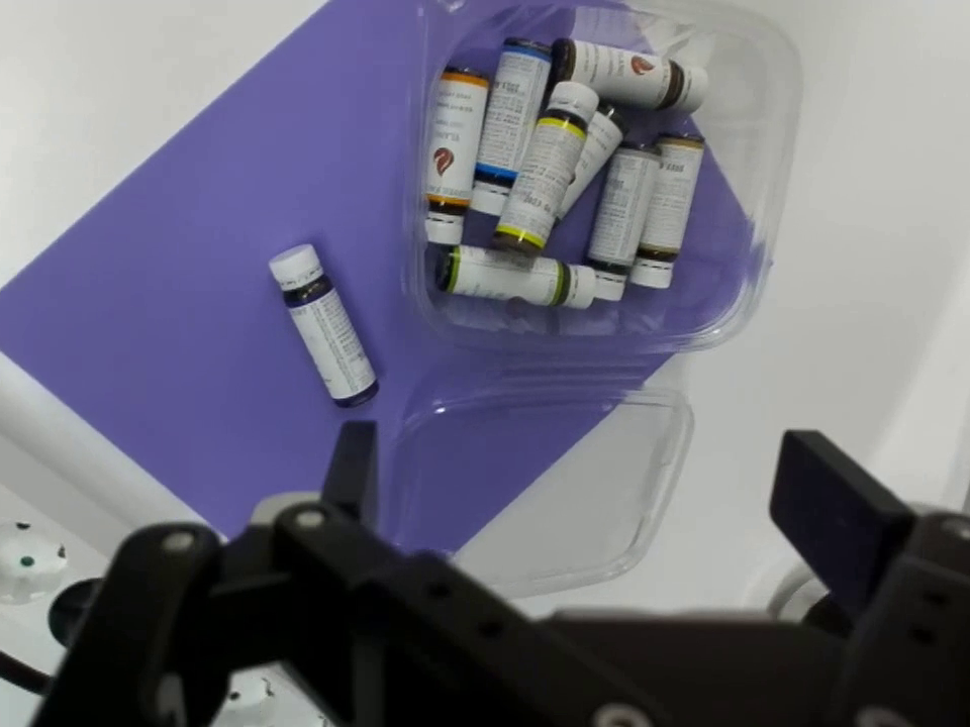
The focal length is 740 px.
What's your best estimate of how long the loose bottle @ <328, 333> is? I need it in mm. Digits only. 77
